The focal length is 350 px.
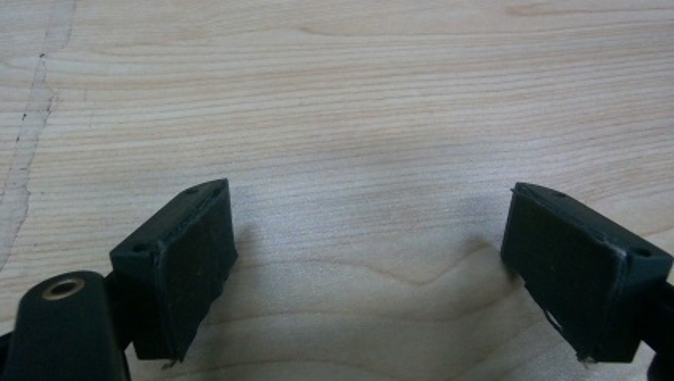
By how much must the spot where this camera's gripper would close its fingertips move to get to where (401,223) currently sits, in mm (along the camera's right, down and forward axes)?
(16, 6, 26)

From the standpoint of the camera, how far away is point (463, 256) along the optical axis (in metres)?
0.136

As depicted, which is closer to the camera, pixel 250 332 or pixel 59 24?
pixel 250 332

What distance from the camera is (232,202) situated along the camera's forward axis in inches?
5.56

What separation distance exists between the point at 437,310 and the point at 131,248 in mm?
105

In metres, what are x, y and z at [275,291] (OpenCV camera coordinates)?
(-0.023, 0.037, 0.128)

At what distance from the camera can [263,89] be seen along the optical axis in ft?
0.519

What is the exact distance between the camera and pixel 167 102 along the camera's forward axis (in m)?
0.153

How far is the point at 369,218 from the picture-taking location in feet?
0.459

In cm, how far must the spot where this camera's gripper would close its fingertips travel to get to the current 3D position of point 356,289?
3.4

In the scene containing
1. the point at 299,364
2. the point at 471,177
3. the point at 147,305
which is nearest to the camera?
the point at 147,305

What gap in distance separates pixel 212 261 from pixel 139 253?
0.97 inches

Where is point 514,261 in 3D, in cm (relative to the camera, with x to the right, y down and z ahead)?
(5.3, 2.1, 10.2)

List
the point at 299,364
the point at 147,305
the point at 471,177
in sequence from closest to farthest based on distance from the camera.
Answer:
the point at 147,305, the point at 299,364, the point at 471,177

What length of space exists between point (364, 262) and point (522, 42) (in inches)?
5.63

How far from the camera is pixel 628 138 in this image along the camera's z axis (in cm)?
16.1

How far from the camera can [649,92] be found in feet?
0.563

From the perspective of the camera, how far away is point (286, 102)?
0.157 metres

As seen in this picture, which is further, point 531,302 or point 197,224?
point 531,302

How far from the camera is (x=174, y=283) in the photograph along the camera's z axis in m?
0.070

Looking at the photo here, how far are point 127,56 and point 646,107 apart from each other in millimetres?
251

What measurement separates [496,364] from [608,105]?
0.136 meters

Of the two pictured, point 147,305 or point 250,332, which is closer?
point 147,305

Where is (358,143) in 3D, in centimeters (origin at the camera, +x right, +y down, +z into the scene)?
(0.9, -2.1, 15.1)

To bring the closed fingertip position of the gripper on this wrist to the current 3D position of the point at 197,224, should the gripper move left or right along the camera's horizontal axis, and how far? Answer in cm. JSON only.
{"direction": "left", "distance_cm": 4.2}

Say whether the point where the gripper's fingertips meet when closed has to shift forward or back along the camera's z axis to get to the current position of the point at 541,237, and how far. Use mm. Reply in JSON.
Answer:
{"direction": "back", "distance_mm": 26}

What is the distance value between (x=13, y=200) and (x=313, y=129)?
0.398 feet
